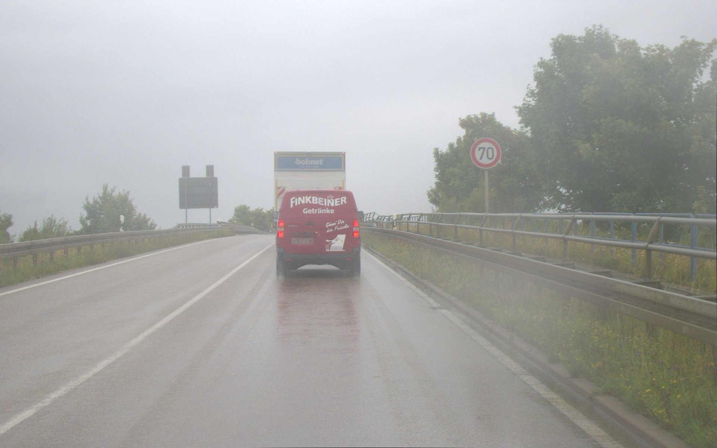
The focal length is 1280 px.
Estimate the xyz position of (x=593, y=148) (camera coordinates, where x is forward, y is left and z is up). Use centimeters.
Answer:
(3431, -637, 190)

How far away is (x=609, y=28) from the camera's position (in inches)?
1654

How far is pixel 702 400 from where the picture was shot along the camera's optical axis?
835 cm

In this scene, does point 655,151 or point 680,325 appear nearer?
point 680,325

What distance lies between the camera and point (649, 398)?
888cm

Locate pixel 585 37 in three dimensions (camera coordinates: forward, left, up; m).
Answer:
(42.63, -7.64, 6.01)

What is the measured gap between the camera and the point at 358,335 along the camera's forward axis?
88.2 ft

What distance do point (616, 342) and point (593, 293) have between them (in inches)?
83.8

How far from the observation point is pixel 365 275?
26925 millimetres

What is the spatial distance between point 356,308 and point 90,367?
15153 millimetres

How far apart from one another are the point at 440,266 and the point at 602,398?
627 inches

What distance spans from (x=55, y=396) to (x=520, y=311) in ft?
21.9

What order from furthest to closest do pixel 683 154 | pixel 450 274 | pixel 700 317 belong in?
pixel 683 154
pixel 450 274
pixel 700 317

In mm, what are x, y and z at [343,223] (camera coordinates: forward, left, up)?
(26975, 265, -71)

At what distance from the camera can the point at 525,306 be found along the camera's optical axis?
16.0 meters

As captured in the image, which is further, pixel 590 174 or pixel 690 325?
pixel 590 174

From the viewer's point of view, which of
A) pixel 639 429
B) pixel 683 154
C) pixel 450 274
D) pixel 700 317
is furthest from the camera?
pixel 683 154

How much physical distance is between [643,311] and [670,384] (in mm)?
1304

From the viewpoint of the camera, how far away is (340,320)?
26936 millimetres

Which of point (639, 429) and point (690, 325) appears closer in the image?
point (639, 429)

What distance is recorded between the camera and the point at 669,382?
9552 millimetres

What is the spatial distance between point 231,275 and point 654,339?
55.0 ft

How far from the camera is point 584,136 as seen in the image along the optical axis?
41.4 m
